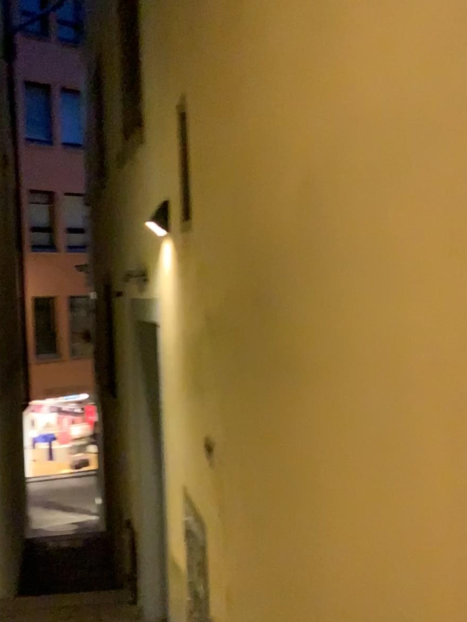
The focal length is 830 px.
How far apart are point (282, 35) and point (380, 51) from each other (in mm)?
656

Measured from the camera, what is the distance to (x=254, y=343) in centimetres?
284

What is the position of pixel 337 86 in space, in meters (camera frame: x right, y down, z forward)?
(0.23, -0.49, 1.83)

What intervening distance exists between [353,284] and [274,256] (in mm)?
549

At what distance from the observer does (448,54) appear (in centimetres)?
130

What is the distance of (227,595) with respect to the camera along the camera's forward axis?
10.7 feet

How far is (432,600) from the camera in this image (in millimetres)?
1472

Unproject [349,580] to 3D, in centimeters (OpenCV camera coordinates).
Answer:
(26, 60, 188)

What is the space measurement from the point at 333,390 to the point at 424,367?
20.2 inches

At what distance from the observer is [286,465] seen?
2.34 m

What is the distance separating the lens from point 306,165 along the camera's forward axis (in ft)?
6.78

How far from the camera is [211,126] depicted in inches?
118

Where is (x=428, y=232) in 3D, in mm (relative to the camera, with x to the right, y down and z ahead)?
(325, -131, 1414)

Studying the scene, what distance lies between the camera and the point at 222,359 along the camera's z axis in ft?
10.4

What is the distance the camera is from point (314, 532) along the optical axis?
2.17 meters
